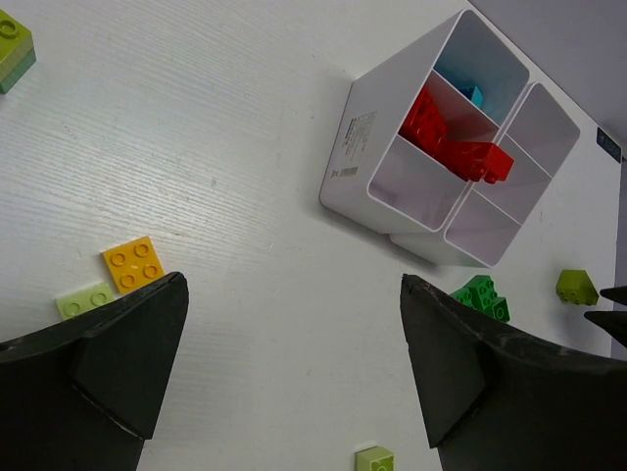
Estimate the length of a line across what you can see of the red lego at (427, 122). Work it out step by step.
Actual size ≈ 3.6 cm
Edge pixels: (414, 144), (437, 107)
Size in pixels = √((437 - 414)² + (144 - 107)²) = 44 px
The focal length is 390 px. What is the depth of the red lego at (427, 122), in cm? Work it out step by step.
Distance = focal length × actual size / size in pixels = 390 × 3.6 / 44 = 31.9 cm
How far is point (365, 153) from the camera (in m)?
0.324
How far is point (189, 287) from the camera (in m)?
0.303
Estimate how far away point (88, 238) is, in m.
0.267
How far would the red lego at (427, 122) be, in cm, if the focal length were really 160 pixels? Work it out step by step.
Distance = focal length × actual size / size in pixels = 160 × 3.6 / 44 = 13.1 cm
